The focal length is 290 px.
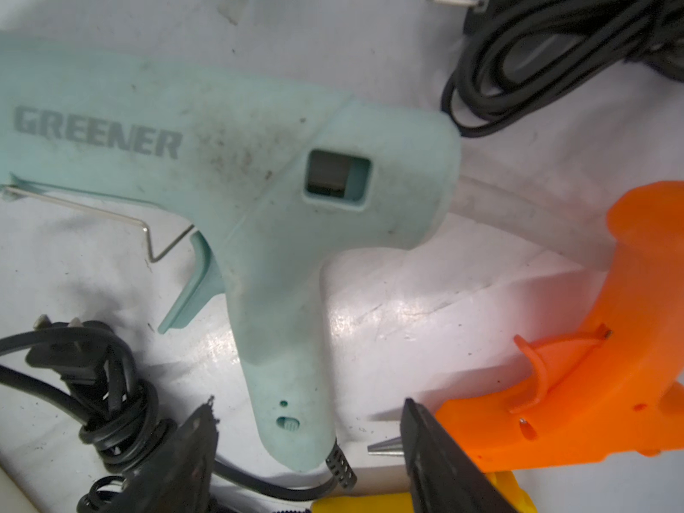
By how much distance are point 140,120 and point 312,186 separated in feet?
0.151

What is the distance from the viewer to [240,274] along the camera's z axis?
85mm

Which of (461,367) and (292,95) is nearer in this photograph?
(292,95)

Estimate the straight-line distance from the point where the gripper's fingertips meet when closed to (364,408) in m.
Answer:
0.061

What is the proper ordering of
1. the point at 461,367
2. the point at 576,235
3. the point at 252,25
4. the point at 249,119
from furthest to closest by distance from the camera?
the point at 461,367
the point at 576,235
the point at 252,25
the point at 249,119

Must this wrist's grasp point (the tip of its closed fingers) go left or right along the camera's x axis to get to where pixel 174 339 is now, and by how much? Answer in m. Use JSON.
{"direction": "left", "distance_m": 0.075}

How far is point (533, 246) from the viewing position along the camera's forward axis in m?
0.123

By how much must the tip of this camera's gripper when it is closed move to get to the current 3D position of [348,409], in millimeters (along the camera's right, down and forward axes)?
(12, 22, 53)

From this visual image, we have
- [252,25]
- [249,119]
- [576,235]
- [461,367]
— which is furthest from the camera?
[461,367]

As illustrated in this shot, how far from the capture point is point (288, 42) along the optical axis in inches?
3.82

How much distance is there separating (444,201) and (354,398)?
4.18 inches

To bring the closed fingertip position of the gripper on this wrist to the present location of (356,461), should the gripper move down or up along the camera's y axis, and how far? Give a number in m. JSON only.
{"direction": "down", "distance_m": 0.054}

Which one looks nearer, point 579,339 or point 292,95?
point 292,95

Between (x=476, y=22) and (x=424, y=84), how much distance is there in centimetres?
2.0

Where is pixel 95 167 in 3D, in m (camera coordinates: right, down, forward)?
(-0.067, -0.022, 0.070)

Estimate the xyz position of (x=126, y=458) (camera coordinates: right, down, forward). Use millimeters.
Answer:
(-103, 90, 126)

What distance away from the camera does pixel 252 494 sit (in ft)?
0.553

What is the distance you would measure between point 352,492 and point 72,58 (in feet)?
0.699

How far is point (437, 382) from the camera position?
0.469 feet

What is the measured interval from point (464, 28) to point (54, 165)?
0.423 ft

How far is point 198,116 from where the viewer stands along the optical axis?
0.068 m

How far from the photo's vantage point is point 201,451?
0.257ft

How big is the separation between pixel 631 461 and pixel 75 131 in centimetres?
26.0

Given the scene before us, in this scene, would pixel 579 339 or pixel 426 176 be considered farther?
pixel 579 339

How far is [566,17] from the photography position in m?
0.086

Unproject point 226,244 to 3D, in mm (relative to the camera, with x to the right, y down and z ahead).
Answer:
(-34, -3, 80)

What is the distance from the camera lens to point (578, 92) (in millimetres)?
105
